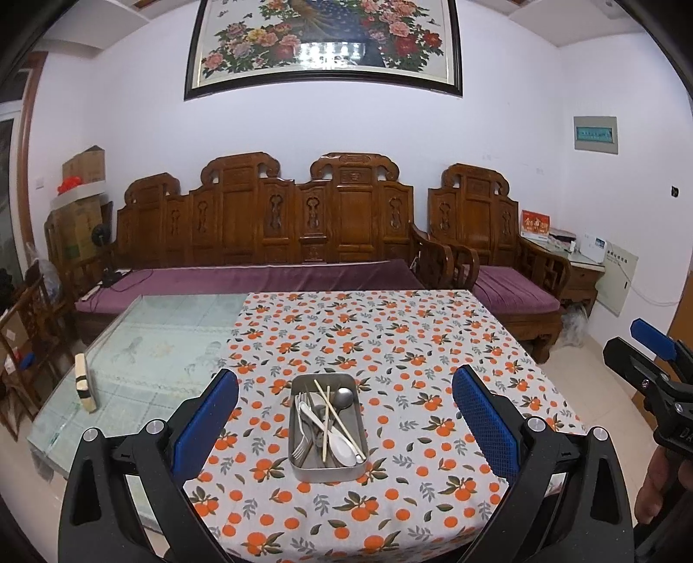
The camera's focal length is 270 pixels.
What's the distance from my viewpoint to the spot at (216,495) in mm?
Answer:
About 296 mm.
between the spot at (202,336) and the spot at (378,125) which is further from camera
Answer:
The more distant is the spot at (378,125).
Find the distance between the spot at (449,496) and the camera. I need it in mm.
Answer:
Somewhere near 311 mm.
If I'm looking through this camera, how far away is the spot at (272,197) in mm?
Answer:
Estimated at 1466 mm.
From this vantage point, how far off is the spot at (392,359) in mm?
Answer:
Looks like 633 mm.
